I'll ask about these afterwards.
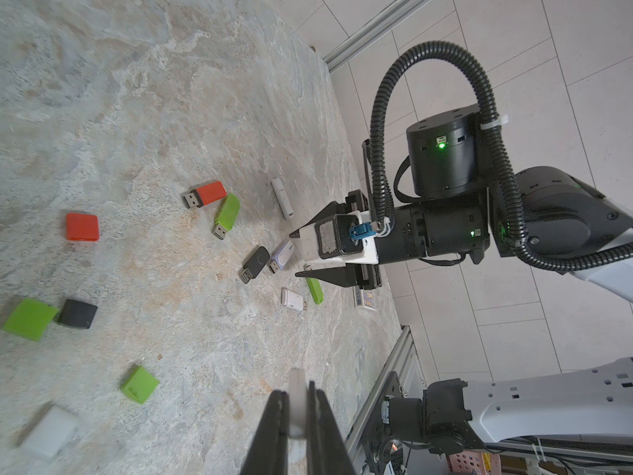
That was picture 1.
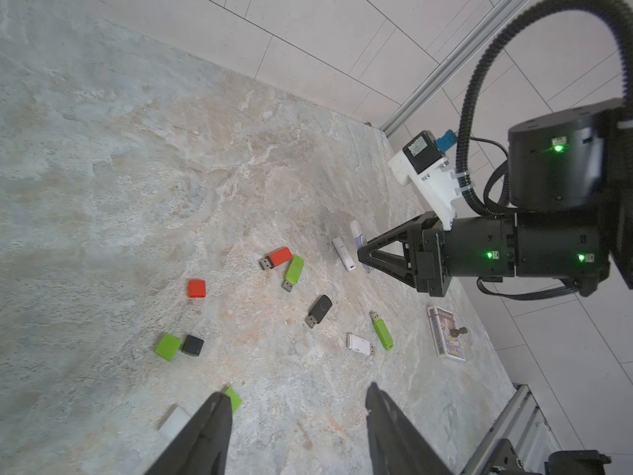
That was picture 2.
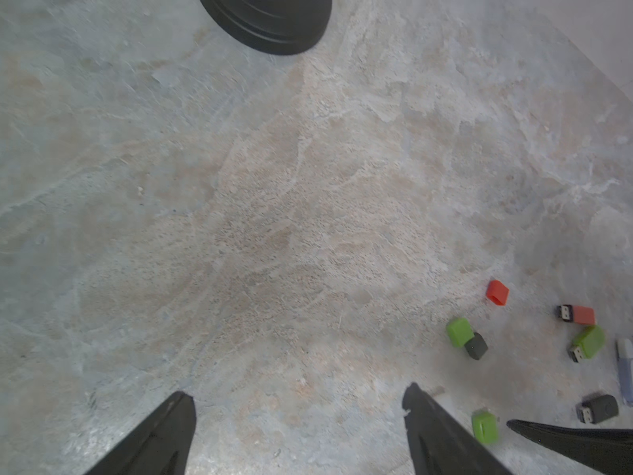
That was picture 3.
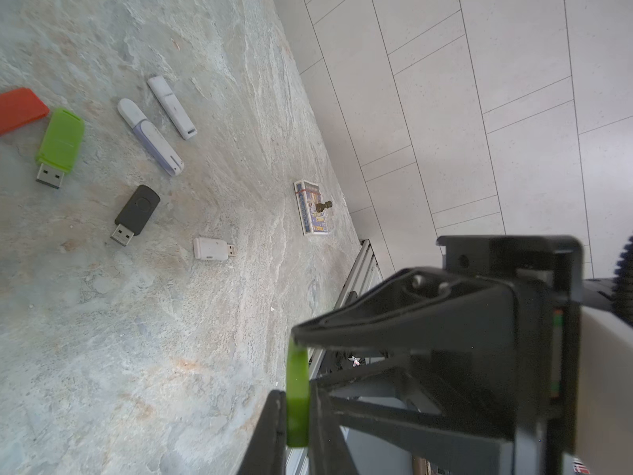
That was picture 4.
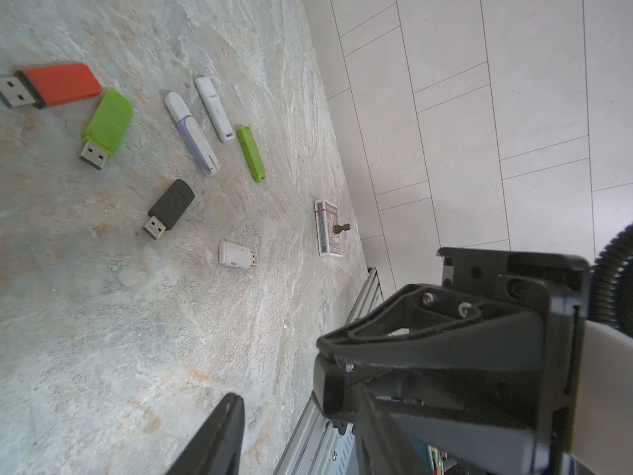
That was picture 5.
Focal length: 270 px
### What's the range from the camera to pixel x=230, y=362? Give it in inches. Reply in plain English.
Approximately 8.8 inches.

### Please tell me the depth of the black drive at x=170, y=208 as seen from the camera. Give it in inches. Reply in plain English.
7.6 inches or so.

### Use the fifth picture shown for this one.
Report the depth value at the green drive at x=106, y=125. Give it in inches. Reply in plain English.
Roughly 6.4 inches.

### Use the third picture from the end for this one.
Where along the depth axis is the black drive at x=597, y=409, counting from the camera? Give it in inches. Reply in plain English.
It's roughly 10.6 inches from the lens.

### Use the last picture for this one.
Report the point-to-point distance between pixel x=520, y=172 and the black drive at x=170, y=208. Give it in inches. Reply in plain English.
About 24.8 inches.

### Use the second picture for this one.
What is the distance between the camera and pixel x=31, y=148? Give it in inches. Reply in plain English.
Looks like 9.2 inches.

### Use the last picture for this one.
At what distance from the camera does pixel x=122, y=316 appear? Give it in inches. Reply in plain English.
Estimated at 6.1 inches.

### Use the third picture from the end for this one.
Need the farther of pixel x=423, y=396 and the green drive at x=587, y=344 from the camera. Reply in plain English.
That's the green drive at x=587, y=344.

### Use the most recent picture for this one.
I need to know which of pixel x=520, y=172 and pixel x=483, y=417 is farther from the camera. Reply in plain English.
Pixel x=520, y=172, by depth.

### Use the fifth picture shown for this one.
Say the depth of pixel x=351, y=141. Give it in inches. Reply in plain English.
Looks like 24.9 inches.

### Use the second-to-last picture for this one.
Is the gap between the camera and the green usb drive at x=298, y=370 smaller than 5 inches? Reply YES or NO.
YES

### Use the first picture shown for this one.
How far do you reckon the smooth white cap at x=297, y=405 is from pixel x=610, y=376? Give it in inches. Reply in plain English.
Best guess: 16.8 inches.

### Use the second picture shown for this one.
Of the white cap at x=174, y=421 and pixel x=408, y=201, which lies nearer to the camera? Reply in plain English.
The closer one is the white cap at x=174, y=421.

